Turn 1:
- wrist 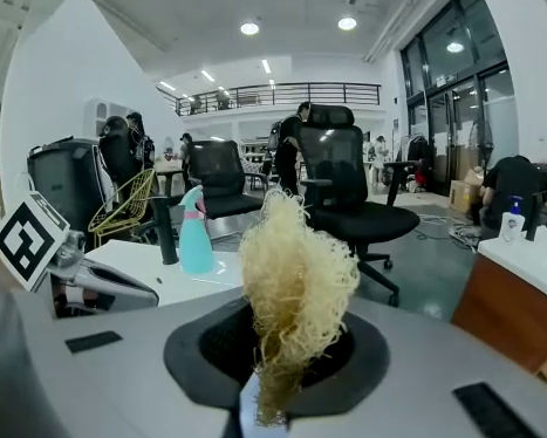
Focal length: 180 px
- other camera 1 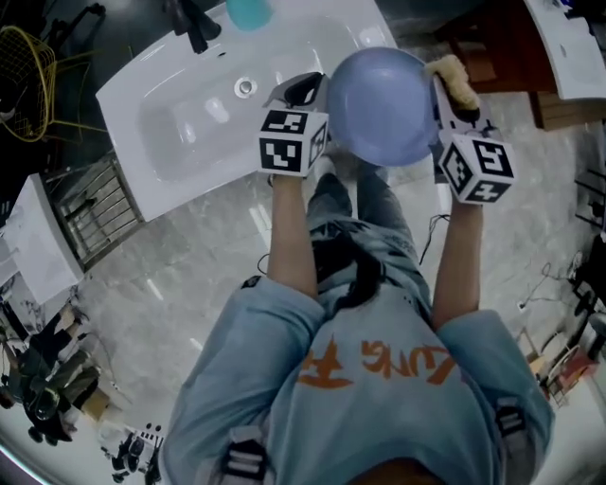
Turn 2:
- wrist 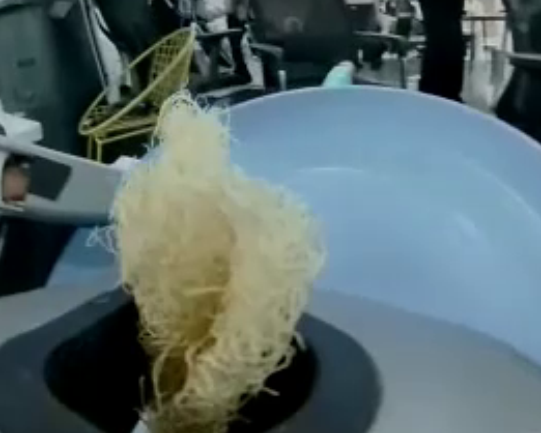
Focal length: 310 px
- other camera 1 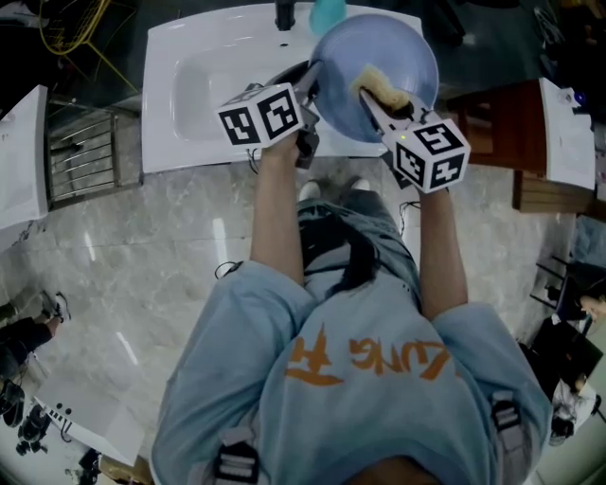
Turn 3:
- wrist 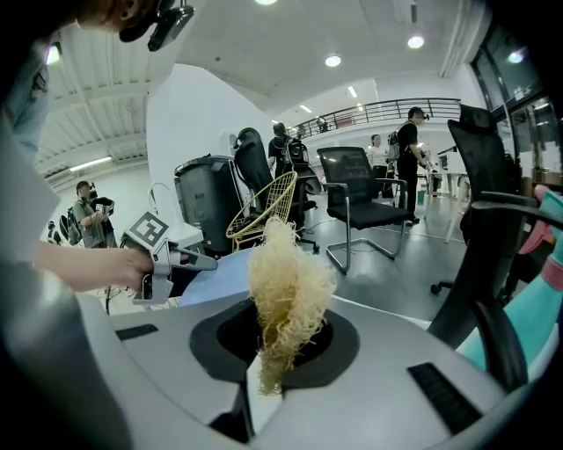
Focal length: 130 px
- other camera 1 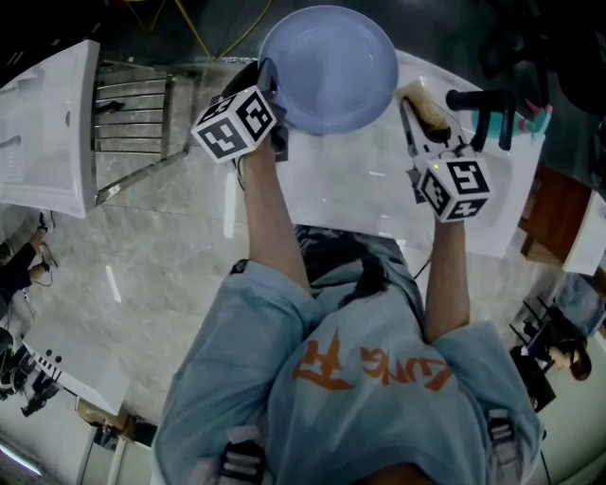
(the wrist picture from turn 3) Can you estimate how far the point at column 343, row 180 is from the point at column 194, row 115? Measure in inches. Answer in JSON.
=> {"result_in": 99.6}
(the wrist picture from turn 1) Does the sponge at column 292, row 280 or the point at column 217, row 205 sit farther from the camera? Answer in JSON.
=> {"result": "point at column 217, row 205"}
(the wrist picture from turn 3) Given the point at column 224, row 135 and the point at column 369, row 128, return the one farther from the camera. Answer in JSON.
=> {"result": "point at column 369, row 128"}
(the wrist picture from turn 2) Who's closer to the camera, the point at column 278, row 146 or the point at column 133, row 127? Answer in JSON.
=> {"result": "point at column 278, row 146"}
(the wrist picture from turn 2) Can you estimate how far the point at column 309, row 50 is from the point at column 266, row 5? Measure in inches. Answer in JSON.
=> {"result_in": 11.2}
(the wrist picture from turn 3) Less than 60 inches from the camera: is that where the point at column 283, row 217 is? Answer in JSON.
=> {"result": true}
